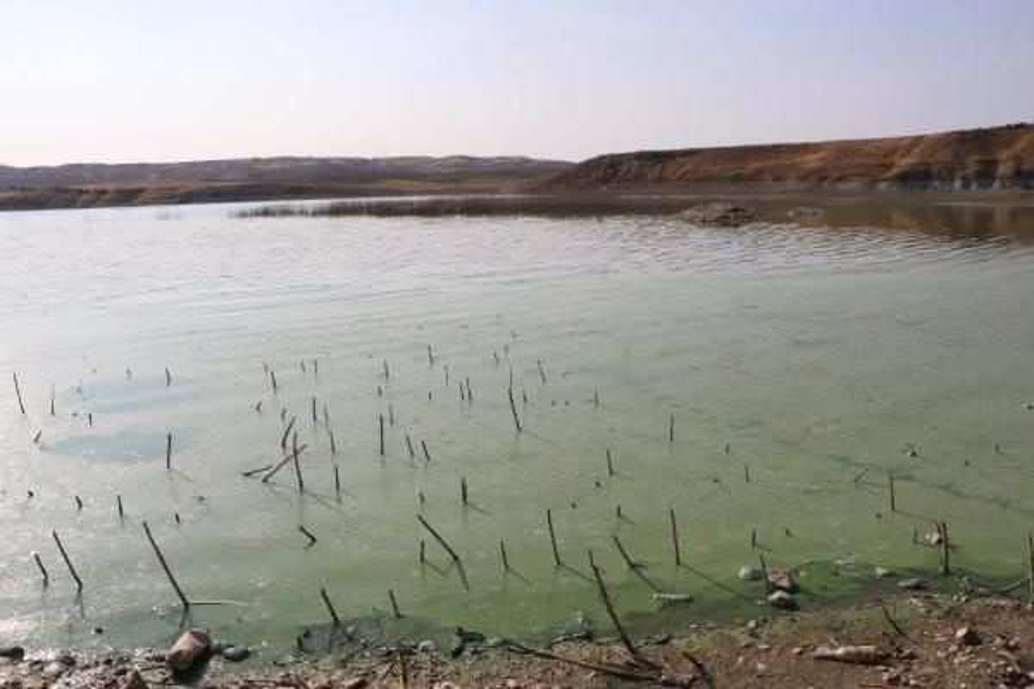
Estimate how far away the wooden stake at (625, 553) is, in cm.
599.6
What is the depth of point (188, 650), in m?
5.05
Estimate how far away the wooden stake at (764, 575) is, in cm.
567.2
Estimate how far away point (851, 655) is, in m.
4.78
